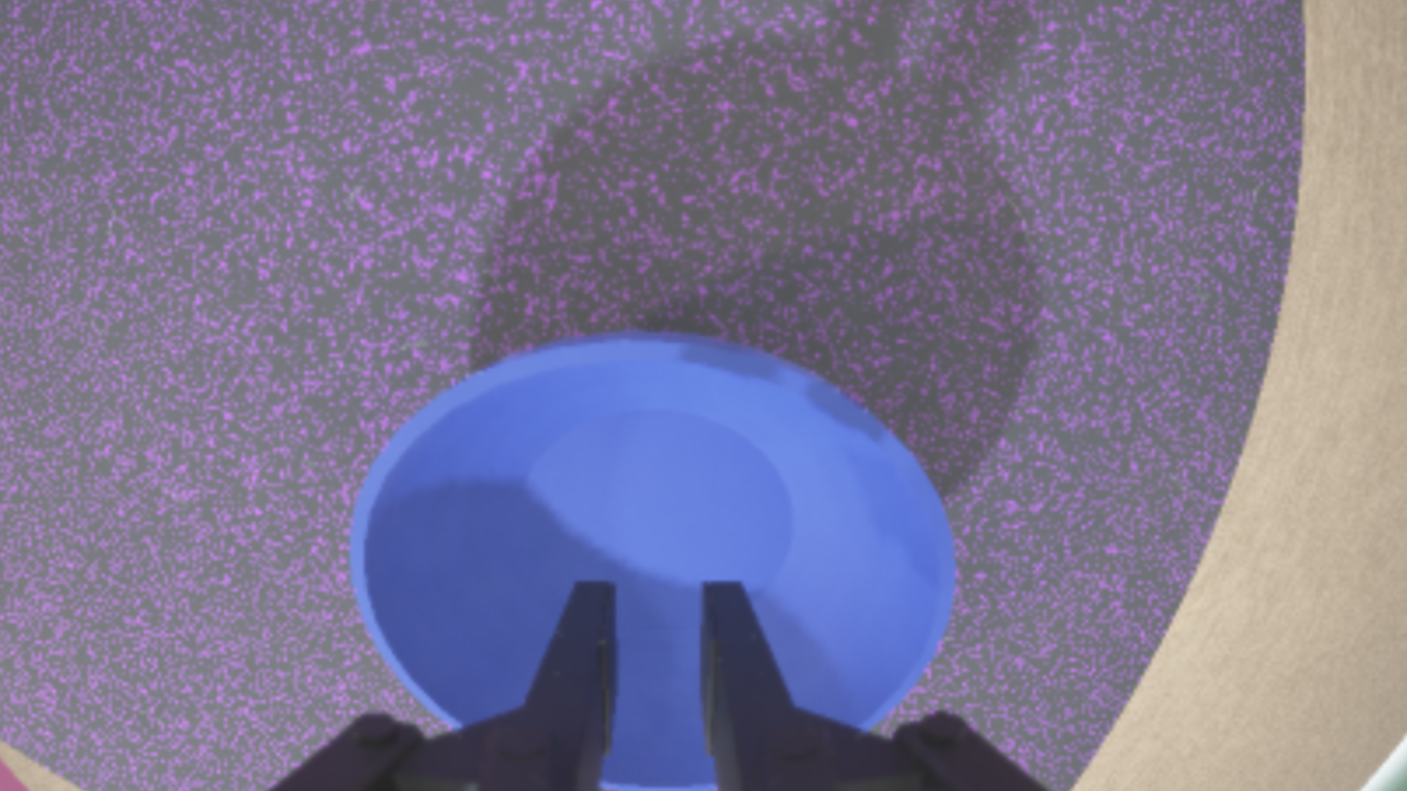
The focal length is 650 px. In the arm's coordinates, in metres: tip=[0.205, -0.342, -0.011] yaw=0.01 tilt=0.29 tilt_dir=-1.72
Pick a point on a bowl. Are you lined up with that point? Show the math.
Bowl: at (659, 526)
Where the gripper would land: (668, 490)
Error right in the picture ~ -0.002 m
Error up in the picture ~ -0.010 m
Picture right, in the arm's axes = (cos(yaw), sin(yaw)) = (cos(0.01), sin(0.01)) = (1.000, 0.010)
Picture up, in the arm's axes = (-sin(yaw), cos(yaw)) = (-0.010, 1.000)
Move = error right * picture right + error up * picture up = -0.002 * (1.000, 0.010) + (-0.010) * (-0.010, 1.000) = (-0.002, -0.010) m
Target = tip + move = (0.205, -0.342) + (-0.002, -0.010) = (0.203, -0.352) m
Length of the move = sqrt((-0.002)**2 + (-0.010)**2) = 0.010 m
Lined up (within 0.02 m)? 0.010 < 0.02, so yes
